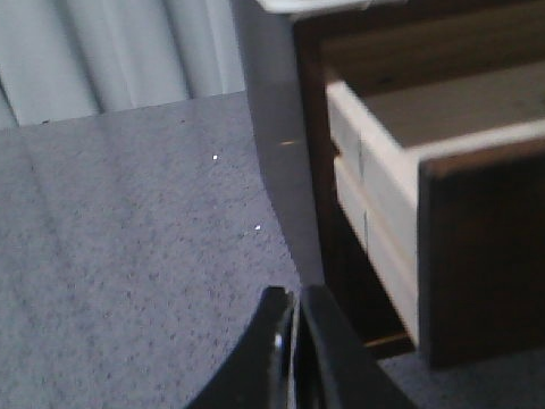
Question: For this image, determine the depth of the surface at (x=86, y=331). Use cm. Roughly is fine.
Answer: 39

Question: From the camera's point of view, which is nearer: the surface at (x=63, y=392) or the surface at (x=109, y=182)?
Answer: surface at (x=63, y=392)

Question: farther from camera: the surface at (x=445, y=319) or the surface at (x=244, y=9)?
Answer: surface at (x=244, y=9)

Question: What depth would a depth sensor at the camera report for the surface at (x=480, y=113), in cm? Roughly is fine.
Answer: 31

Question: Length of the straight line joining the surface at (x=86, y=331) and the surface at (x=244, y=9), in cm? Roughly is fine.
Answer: 24

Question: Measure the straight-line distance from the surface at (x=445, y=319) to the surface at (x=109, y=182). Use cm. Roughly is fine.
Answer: 47

